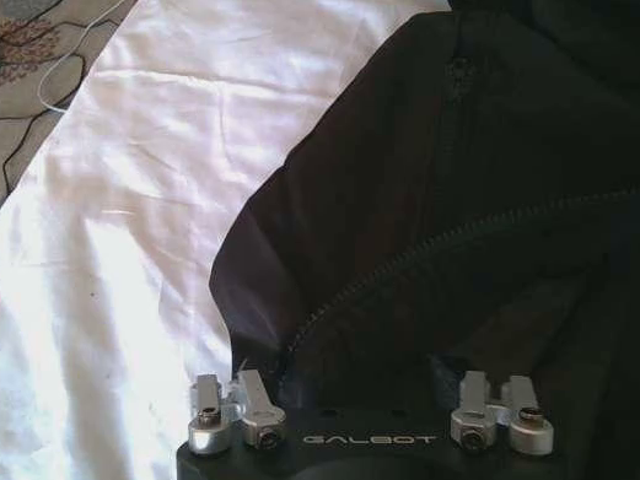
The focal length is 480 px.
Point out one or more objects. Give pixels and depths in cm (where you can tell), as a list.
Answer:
- coat (520,204)
- bed (128,204): 32.6 cm

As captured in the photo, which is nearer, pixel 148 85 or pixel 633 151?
pixel 633 151

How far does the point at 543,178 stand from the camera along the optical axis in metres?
0.275

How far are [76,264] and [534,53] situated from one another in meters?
0.317

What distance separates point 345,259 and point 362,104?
10.3 cm

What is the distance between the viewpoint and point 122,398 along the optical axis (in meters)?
0.268

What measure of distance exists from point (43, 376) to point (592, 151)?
1.119 ft

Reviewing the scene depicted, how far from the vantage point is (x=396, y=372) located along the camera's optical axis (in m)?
0.236

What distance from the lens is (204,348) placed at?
0.277 meters

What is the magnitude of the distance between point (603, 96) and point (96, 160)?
332 mm

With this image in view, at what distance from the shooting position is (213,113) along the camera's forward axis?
0.356m

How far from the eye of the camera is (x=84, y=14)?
1.533 m

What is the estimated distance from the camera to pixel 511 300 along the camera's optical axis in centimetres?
24.7

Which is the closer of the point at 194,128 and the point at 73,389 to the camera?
the point at 73,389

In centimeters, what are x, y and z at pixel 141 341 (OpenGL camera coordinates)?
(-10.4, -6.0, -28.2)

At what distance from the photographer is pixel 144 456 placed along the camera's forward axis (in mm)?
255

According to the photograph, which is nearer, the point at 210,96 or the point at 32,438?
the point at 32,438

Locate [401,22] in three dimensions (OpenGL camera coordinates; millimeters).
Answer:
(64, 171, -381)
